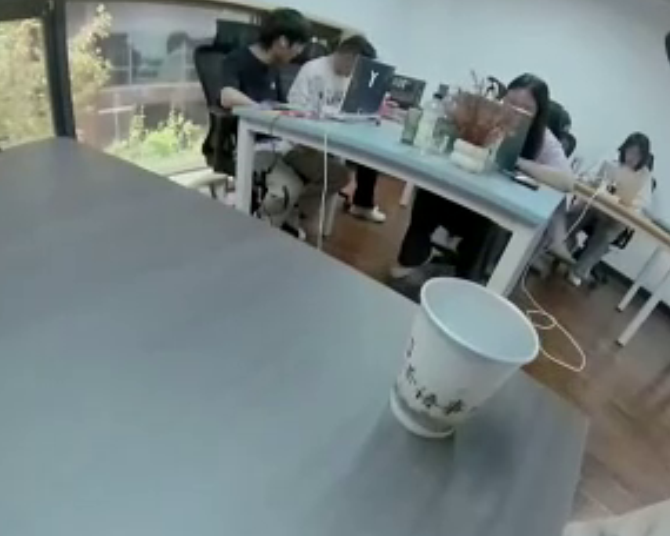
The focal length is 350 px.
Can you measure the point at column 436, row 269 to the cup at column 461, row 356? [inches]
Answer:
83.2 inches
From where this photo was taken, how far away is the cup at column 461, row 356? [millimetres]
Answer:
190 millimetres
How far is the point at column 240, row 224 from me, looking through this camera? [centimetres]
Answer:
46.2 centimetres
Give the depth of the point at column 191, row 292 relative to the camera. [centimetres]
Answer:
31.8 centimetres
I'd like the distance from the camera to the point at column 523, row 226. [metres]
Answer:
0.958 metres
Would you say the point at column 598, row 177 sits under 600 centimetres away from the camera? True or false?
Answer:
true
